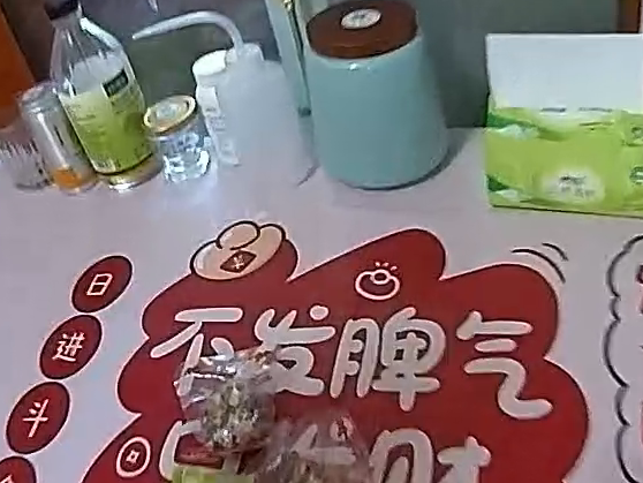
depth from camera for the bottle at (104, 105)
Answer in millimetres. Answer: 576 mm
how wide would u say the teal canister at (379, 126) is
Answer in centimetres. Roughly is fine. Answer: 10 cm
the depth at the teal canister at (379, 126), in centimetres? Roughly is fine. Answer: 53 cm
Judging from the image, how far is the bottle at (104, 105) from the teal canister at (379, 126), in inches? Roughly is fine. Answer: 10 in
